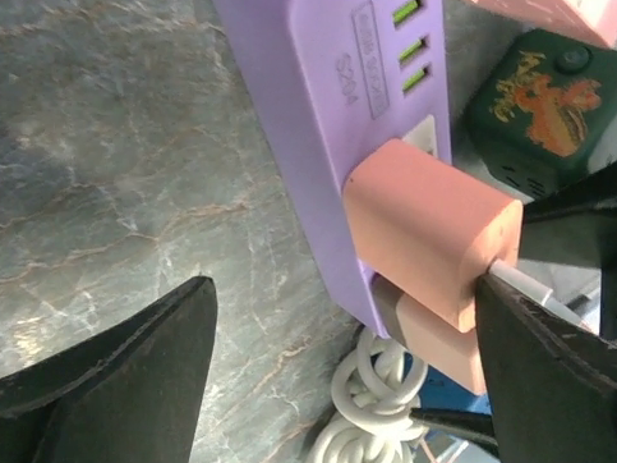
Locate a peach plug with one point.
(x=424, y=229)
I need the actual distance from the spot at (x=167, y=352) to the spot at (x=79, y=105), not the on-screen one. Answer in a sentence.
The straight-line distance between the spot at (x=167, y=352) and the spot at (x=79, y=105) is 2.3 inches.
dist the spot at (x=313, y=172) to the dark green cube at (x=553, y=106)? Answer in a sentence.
Going straight from the spot at (x=313, y=172) to the dark green cube at (x=553, y=106) covers 4.7 inches.
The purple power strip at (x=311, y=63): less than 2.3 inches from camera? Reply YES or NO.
NO
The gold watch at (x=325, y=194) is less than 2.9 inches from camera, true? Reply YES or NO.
The camera can't see the gold watch from here.
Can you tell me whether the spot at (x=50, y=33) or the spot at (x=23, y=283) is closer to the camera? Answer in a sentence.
Of the spot at (x=50, y=33) and the spot at (x=23, y=283), the camera is closer to the spot at (x=50, y=33).
